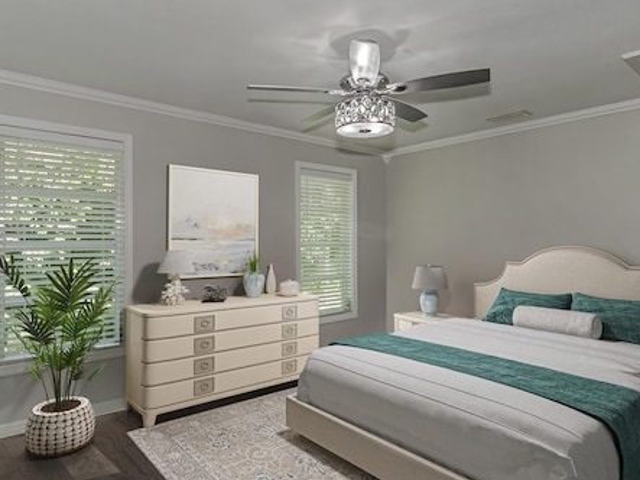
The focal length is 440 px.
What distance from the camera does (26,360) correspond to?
320cm

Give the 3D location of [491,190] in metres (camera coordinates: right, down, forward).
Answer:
(1.85, -0.54, 4.88)

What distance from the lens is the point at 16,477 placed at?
2.60 metres

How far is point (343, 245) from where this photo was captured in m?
5.50

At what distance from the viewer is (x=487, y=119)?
4.42 m

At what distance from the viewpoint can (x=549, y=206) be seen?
4.45 m

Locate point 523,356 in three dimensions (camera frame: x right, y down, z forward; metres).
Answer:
(1.33, 0.76, 2.97)

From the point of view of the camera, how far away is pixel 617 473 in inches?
78.4

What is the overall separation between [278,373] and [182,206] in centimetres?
180

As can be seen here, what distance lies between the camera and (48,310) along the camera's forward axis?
2.91 m

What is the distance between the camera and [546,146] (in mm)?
4456

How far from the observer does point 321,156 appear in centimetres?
523

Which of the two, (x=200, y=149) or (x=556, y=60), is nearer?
(x=556, y=60)

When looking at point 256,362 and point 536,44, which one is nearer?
point 536,44

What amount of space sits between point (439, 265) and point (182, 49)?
3.73 m

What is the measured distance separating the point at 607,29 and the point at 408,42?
1119 mm

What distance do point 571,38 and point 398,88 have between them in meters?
1.16

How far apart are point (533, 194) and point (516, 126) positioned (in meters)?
0.72

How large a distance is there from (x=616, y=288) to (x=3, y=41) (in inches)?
194

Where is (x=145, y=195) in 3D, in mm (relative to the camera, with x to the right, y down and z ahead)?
(-1547, -390, 3823)

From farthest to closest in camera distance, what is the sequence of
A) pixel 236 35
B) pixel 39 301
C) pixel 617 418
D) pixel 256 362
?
pixel 256 362 > pixel 39 301 > pixel 236 35 > pixel 617 418

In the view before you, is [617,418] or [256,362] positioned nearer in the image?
[617,418]

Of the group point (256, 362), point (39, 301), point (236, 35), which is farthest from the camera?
point (256, 362)
